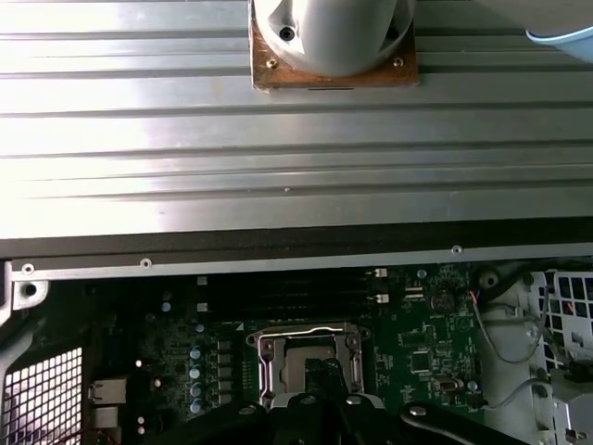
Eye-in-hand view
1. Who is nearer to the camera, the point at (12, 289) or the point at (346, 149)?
point at (12, 289)
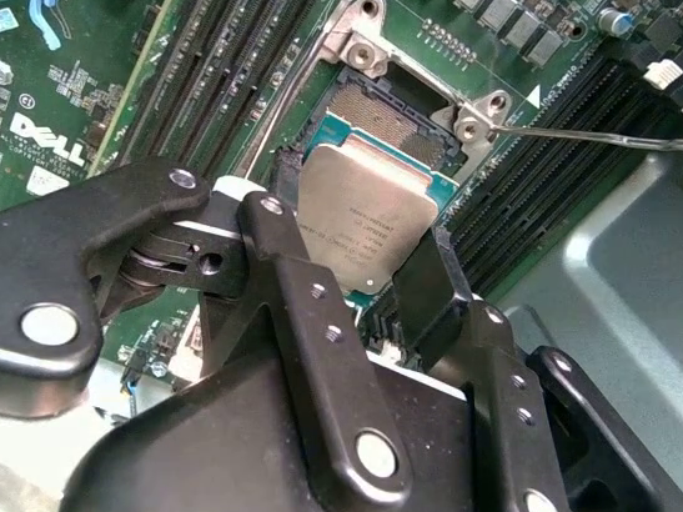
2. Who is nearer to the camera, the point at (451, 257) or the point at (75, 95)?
point at (451, 257)
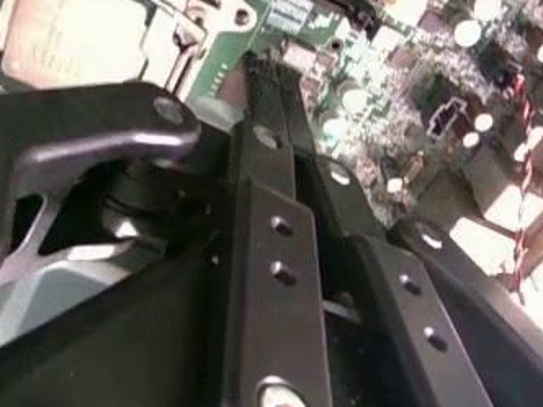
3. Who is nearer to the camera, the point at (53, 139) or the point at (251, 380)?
point at (251, 380)
